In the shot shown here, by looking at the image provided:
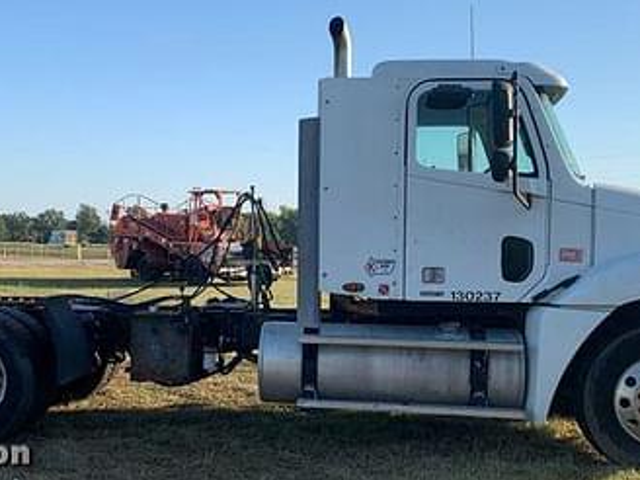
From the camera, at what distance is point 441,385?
6.92 m

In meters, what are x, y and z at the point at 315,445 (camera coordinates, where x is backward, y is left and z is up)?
(-7.23, 0.04, -1.45)

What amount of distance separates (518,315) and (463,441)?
102cm

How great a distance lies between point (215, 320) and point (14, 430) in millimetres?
1711

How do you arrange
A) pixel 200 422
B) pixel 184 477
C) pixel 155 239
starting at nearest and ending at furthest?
pixel 184 477, pixel 200 422, pixel 155 239

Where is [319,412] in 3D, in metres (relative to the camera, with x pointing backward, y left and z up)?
(-8.44, 0.01, -1.42)

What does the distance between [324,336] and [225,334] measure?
117cm

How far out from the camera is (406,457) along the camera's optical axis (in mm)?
6930

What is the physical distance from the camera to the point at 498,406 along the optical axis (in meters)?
6.90

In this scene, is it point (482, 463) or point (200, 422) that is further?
point (200, 422)

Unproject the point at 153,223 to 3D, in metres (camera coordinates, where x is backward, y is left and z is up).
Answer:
(-23.96, 3.92, 0.39)

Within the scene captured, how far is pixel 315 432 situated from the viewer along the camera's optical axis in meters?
7.68

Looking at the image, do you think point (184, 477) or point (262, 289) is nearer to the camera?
point (184, 477)

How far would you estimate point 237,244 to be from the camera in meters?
8.66

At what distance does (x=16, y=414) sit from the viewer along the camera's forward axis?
7.02 m

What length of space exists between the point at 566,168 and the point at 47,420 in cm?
433

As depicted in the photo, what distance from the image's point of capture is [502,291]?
23.2ft

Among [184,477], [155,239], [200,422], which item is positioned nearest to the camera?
[184,477]

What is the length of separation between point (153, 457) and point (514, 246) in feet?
9.21

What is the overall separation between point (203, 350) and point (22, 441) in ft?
4.98

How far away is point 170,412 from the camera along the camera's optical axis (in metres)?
8.41

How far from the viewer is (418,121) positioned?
7032mm

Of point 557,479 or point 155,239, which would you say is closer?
point 557,479
